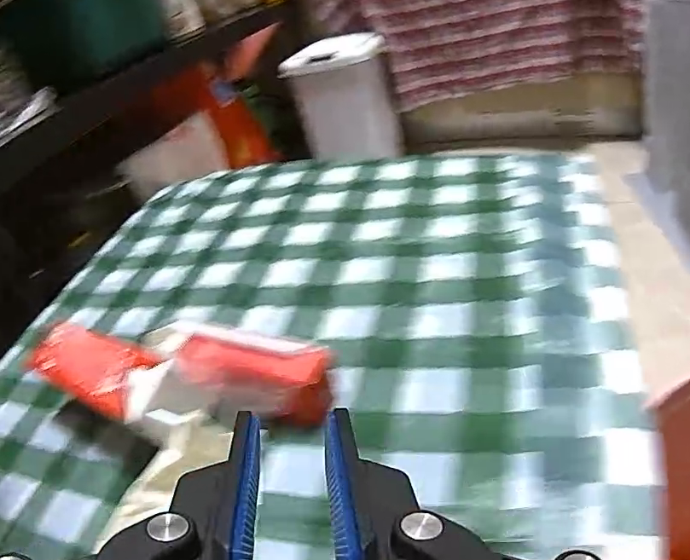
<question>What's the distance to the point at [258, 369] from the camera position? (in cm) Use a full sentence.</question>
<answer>The distance from the camera to the point at [258, 369] comes out to 26.8 centimetres.</answer>
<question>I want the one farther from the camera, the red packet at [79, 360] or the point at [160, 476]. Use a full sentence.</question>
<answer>Of the red packet at [79, 360] and the point at [160, 476], the one with the larger depth is the red packet.</answer>
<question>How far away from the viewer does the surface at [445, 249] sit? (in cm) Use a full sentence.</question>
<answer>In camera coordinates, the surface at [445, 249] has a depth of 38.8 centimetres.</answer>
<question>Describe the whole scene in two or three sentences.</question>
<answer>A table covered with a green and white checked cloth fills most of the view, with some red and white packages lying on its left side and a dark two-fingered gripper at the bottom. Behind the table are a pale bin with a lid, a hanging red and white patterned cloth, and a dark shelf holding various items. The picture is somewhat blurry.</answer>
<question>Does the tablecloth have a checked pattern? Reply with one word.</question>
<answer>Yes</answer>
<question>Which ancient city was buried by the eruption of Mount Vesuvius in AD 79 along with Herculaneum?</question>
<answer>Pompeii was buried by that eruption.</answer>
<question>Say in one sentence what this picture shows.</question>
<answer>A robot-style gripper is held over a table with a checked cloth, near some red and white packages.</answer>
